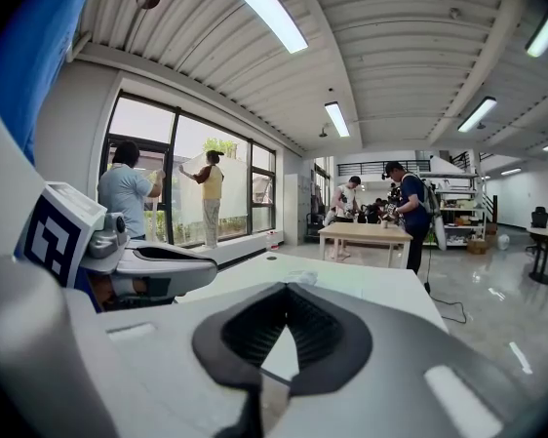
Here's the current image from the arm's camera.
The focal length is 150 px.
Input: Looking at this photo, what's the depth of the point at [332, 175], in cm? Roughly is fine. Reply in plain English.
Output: The camera is separated from the point at [332, 175] by 533 centimeters.
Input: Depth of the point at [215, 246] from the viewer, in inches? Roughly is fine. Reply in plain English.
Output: The point at [215, 246] sits 93 inches from the camera.
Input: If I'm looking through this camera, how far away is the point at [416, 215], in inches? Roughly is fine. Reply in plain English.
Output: The range from the camera to the point at [416, 215] is 46 inches.
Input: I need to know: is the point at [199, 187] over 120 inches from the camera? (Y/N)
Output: N
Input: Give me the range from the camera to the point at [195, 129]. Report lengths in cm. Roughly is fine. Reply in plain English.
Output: Along the camera's viewing axis, the point at [195, 129] is 215 centimeters out.
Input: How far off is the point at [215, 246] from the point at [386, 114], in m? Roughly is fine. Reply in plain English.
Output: The 3D distance between the point at [386, 114] and the point at [215, 246] comes to 4.11 meters.
